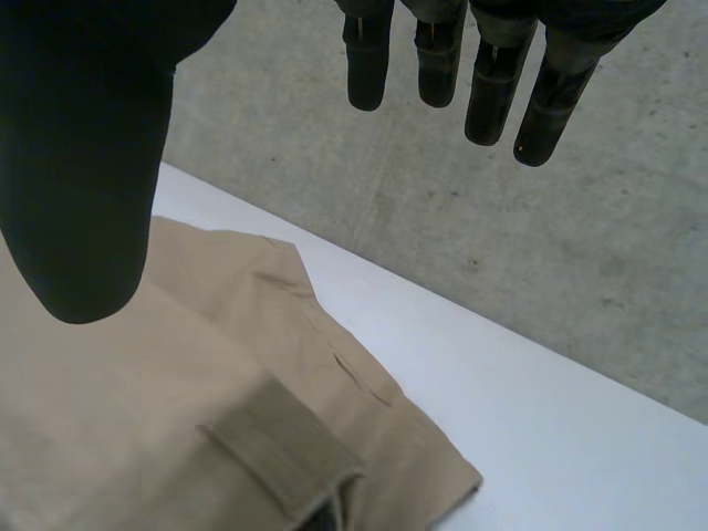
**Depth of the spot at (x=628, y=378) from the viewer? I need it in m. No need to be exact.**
Approximately 0.66 m.

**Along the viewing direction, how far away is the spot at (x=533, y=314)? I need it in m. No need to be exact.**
Somewhere near 0.70 m.

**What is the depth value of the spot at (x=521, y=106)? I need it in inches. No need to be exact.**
Depth: 26 in.

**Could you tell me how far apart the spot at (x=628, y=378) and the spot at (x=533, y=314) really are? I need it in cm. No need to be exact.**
Approximately 16 cm.

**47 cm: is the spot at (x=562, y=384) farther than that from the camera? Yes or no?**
Yes

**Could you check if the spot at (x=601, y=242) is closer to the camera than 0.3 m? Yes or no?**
No

